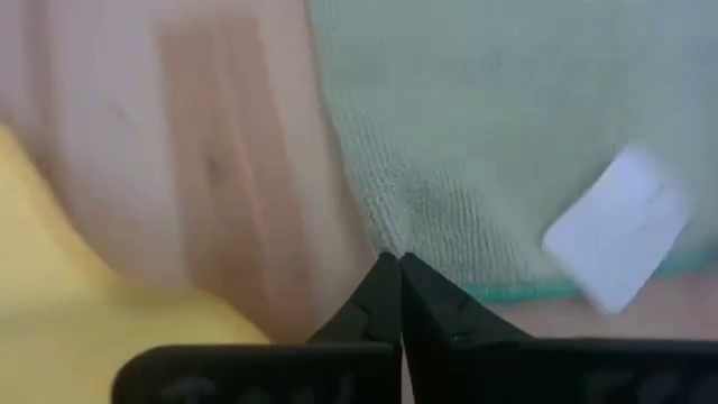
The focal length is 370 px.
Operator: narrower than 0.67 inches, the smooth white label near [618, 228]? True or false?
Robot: False
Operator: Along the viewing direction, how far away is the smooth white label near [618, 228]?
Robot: 12.8 centimetres
